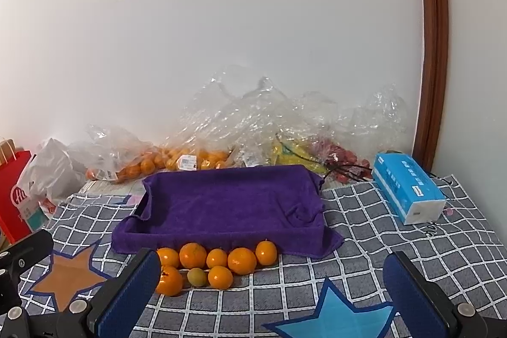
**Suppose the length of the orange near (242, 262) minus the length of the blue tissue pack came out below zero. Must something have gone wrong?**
no

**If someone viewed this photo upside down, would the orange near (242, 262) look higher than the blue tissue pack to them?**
yes

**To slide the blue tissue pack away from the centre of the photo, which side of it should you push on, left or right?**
left

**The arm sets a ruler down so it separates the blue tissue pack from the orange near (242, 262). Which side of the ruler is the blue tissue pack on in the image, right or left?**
right

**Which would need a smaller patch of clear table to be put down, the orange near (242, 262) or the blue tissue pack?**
the orange

